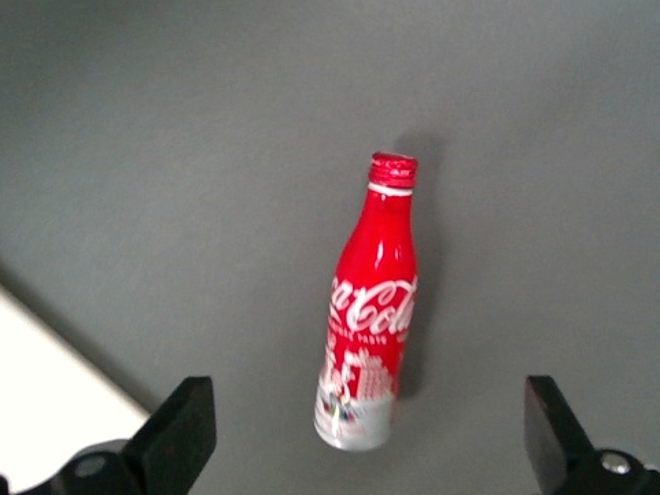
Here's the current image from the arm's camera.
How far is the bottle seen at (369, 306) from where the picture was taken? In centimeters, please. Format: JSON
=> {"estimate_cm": 29}
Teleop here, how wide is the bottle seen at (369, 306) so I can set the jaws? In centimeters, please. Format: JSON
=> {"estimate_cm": 5}
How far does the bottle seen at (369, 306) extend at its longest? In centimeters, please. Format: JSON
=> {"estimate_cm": 18}
